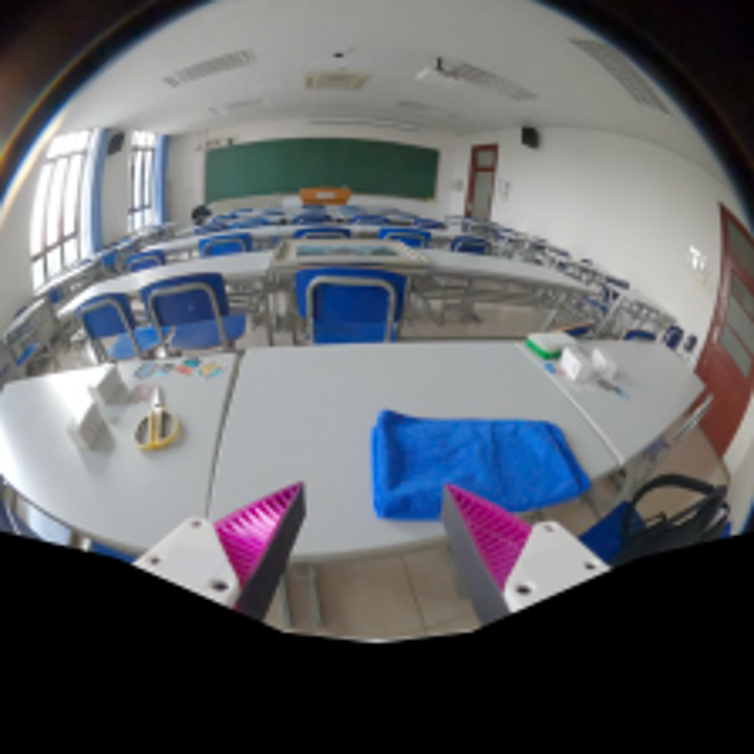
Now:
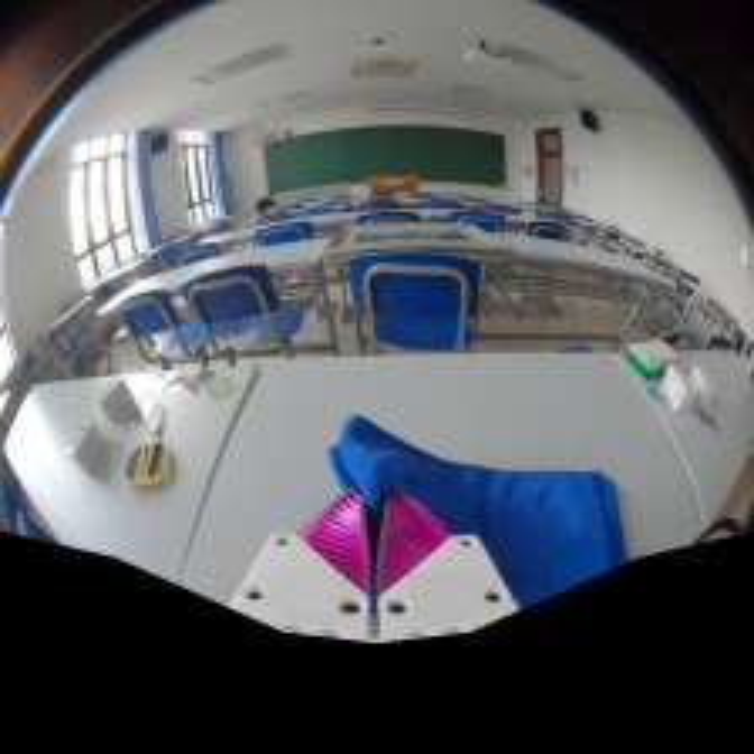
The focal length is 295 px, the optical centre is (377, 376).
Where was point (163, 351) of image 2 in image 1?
[115, 354]
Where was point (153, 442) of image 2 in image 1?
[159, 412]
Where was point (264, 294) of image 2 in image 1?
[217, 300]
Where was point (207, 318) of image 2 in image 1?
[162, 321]
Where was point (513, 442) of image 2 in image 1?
[435, 396]
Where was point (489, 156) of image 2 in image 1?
[421, 170]
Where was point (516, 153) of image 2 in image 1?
[449, 167]
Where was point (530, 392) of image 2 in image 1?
[445, 366]
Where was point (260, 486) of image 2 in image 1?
[263, 431]
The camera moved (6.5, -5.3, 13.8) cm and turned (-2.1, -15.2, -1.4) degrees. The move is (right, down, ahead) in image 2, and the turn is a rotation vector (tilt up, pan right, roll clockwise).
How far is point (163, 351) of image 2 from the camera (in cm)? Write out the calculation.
In image 1: (115, 354)
Lens distortion: too large to triangulate
Depth ≈ 124.0 cm
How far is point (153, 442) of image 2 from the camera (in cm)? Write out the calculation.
In image 1: (159, 412)
Lens distortion: too large to triangulate
Depth ≈ 29.5 cm
